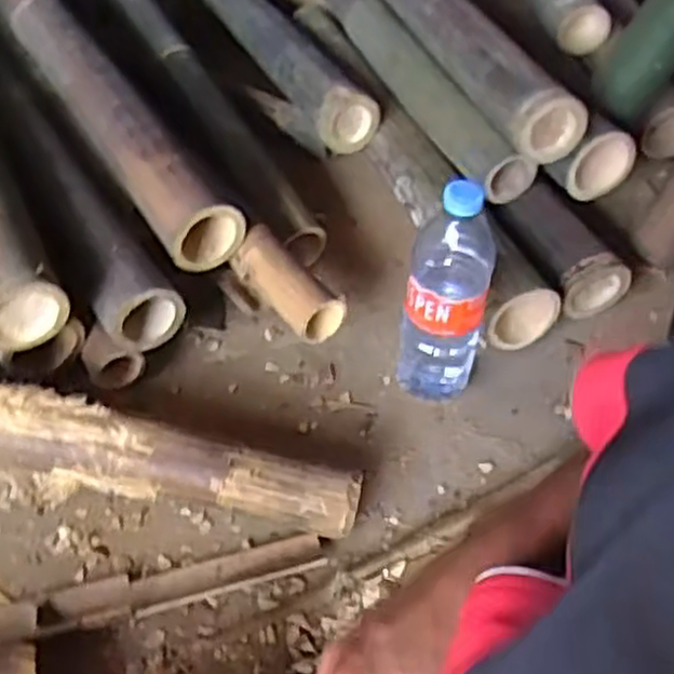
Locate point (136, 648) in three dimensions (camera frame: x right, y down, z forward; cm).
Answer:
(-15.2, 23.4, 62.8)

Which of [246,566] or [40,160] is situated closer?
[246,566]

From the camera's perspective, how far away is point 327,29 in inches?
42.04

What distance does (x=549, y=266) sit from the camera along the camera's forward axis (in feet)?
2.66

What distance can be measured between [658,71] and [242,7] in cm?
55.8

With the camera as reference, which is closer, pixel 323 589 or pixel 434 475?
pixel 323 589

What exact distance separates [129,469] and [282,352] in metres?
0.22

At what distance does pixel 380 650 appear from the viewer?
0.38 meters

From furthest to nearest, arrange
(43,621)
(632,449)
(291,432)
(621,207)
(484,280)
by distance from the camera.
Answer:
1. (621,207)
2. (291,432)
3. (484,280)
4. (43,621)
5. (632,449)

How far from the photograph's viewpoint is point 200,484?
0.66 m

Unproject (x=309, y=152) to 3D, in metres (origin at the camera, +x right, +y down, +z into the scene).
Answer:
(-0.035, -0.226, 0.993)

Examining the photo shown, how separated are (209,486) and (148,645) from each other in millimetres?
124

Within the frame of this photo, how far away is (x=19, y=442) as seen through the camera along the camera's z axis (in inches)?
25.50

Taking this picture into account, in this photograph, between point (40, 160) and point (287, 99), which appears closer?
point (40, 160)

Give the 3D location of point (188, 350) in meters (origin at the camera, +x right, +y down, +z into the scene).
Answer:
(-0.149, 0.013, 0.815)

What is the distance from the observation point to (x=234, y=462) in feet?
2.17

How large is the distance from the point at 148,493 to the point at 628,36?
677 mm

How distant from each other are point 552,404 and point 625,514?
1.872 ft

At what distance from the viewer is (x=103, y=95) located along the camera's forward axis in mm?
831

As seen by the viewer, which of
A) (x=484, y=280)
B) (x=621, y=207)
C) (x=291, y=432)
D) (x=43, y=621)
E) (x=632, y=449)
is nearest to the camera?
(x=632, y=449)

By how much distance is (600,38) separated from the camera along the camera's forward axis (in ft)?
3.33

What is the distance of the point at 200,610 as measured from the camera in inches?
25.56

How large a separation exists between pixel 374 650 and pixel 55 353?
0.49 m
